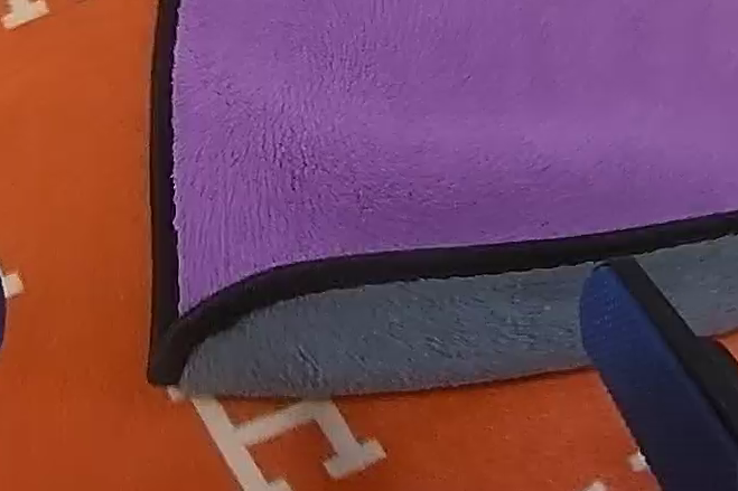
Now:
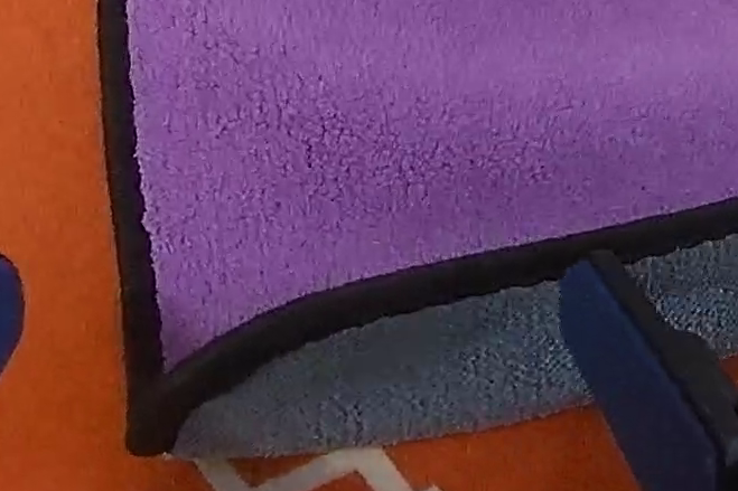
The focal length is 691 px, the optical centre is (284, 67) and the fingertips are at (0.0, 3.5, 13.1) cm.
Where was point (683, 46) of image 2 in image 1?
[587, 121]
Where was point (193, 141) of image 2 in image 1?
[213, 168]
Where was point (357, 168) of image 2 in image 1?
[326, 194]
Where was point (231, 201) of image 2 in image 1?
[236, 211]
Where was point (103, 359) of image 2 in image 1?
[133, 317]
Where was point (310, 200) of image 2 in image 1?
[292, 214]
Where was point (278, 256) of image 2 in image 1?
[266, 249]
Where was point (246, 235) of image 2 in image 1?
[245, 235]
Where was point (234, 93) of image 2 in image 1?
[245, 136]
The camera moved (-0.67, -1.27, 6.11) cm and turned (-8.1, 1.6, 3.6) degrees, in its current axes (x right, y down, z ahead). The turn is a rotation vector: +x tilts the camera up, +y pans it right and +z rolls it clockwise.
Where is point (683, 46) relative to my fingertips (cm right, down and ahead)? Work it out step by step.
Match in image 1: (587, 121)
Lens distortion: too large to triangulate
Depth ≈ 15.1 cm
Right of the camera ≈ 9.9 cm
Down from the camera ≈ -0.5 cm
From the fingertips = (right, down, depth) − fingertips = (9.9, -0.5, 15.1) − (0.0, 3.5, 13.1) = (9.9, -4.0, 2.0) cm
Is that point where the fingertips would close? no
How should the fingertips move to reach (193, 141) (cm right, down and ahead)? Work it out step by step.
Match in image 1: (213, 168)
Lens distortion: small
Corrected for the turn = (213, 168) rotated by (8.1, -1.6, -3.6) degrees = (198, 75)
Shift in y = 75 − 141 = -66 px
Pixels from centre = 75 − 67 = 8 px
Depth = (focal length × move down − pixels from centre × move ahead) ÷ shift = (691 × (-1.27) − 8 × 6.11) ÷ (-66) = (-877.57 − 48.88) ÷ (-66) = -926.45 ÷ (-66) = 14.0 cm
Right of the camera = (x − centre x) × depth ÷ focal length = (193 − 284) × 14.0 ÷ 691 = -1.8 cm
Down from the camera = (y − centre y) × depth ÷ focal length = (141 − 67) × 14.0 ÷ 691 = 1.5 cm
From the fingertips = (right, down, depth) − fingertips = (-1.8, 1.5, 14.0) − (0.0, 3.5, 13.1) = (-1.8, -2.0, 0.9) cm
Is that point where the fingertips would close? maybe
